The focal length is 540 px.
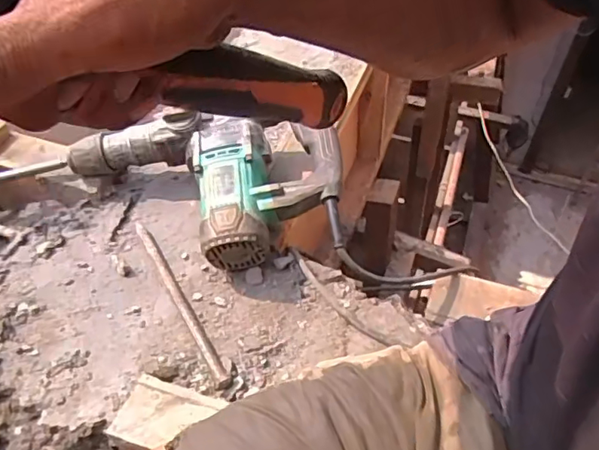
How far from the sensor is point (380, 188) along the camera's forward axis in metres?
1.010

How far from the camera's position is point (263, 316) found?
0.641 meters

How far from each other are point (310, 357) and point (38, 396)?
0.960 ft

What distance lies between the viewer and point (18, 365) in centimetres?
60.8

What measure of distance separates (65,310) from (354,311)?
345mm

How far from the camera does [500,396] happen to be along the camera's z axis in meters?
0.398

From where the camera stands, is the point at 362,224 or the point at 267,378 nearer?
the point at 267,378

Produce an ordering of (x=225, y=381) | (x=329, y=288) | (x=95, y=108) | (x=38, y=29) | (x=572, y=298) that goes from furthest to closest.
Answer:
(x=329, y=288)
(x=225, y=381)
(x=572, y=298)
(x=95, y=108)
(x=38, y=29)

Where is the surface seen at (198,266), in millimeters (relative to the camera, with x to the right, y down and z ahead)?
(-128, 53, 693)

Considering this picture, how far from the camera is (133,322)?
25.39 inches

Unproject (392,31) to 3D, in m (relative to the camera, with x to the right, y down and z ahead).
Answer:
(0.051, -0.105, 0.295)

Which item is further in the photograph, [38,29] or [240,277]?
[240,277]

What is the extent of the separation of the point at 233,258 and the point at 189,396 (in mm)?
166

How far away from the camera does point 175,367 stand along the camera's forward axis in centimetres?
60.3

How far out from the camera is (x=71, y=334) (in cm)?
63.4

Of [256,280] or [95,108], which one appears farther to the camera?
[256,280]

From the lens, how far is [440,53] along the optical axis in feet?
1.077

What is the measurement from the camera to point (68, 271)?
2.284 ft

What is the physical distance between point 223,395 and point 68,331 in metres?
0.203

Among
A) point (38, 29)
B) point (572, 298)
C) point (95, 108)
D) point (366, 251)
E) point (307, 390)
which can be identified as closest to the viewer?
point (38, 29)

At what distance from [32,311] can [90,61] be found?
1.849 feet

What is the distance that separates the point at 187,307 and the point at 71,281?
0.516ft

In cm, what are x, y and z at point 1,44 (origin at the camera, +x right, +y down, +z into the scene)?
(-8.4, -5.1, 15.6)
